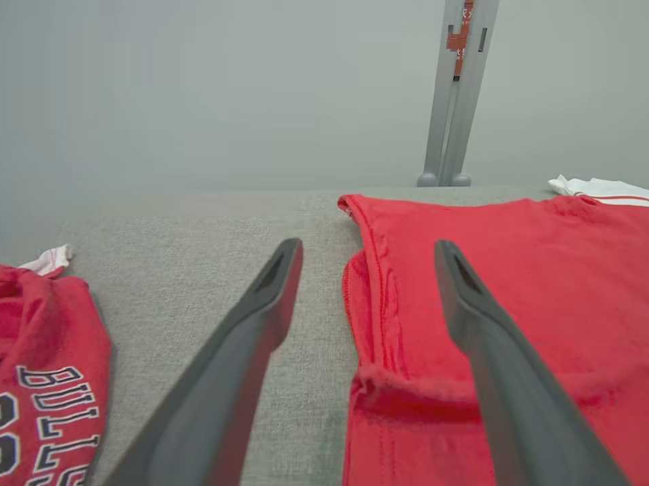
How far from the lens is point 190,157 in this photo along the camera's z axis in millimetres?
645

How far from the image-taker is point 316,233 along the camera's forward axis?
28.3 cm

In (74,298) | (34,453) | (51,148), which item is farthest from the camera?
(51,148)

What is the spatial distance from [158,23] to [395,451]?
2.080ft

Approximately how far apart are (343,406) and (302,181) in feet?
1.783

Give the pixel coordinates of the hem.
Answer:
(398, 391)

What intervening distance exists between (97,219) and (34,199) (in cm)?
54.6

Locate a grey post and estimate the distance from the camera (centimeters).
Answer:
(456,94), 54.8 centimeters

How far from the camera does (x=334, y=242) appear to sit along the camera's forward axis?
272 millimetres

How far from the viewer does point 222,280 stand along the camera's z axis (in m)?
0.245

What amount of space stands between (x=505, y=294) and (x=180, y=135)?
0.605 meters

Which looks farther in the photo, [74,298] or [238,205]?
[238,205]

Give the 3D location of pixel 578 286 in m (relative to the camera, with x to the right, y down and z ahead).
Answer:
(0.177, 0.031, 0.213)

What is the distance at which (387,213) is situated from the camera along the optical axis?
26.7cm

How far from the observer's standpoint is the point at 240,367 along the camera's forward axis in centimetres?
6.9

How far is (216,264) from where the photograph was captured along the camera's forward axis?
0.259 metres

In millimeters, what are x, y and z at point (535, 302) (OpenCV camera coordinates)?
(138, 39, 204)

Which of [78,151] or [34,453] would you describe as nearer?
[34,453]

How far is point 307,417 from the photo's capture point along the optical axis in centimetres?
16.4
